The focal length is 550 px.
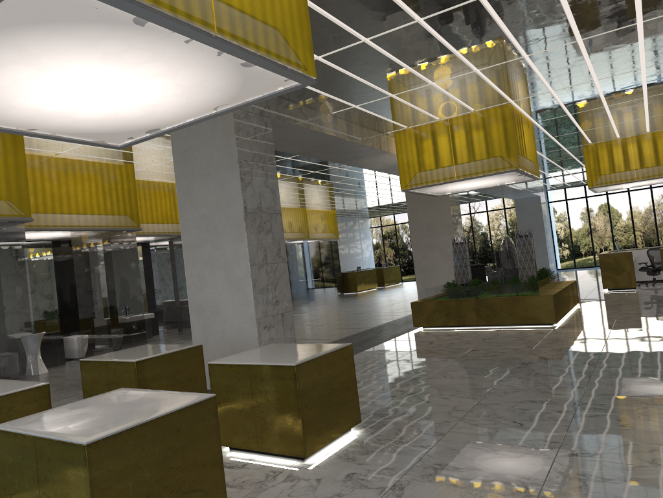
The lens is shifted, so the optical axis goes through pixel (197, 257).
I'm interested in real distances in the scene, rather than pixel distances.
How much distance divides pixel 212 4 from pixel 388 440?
5383 millimetres

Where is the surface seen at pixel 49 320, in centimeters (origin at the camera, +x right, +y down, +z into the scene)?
(-449, 191, 1676)

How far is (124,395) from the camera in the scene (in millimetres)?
5480

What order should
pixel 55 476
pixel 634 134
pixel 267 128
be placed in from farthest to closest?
1. pixel 634 134
2. pixel 267 128
3. pixel 55 476

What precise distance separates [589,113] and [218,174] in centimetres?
1314

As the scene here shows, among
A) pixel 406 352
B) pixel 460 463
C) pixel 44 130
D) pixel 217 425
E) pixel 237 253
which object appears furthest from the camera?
pixel 406 352

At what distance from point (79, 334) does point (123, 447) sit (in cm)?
1426

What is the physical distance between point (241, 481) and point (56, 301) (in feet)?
39.6

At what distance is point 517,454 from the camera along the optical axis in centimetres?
591

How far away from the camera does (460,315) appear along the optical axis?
1569 cm

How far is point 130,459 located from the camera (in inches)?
168

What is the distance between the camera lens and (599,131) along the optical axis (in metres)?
19.6

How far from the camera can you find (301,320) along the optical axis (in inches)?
910

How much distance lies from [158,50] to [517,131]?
13.6 metres

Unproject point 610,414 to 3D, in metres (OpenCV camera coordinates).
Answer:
(5.18, 1.96, 6.94)

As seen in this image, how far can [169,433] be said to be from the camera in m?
4.61

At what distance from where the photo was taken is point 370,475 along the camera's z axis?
18.9ft

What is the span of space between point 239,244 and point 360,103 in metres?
5.21

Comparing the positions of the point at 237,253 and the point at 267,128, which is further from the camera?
the point at 267,128

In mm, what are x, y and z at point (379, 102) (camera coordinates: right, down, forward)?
(4334, -3656, 13082)

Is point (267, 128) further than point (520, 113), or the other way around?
point (520, 113)

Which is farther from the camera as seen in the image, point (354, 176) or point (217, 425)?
point (354, 176)

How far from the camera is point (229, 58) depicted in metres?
4.93
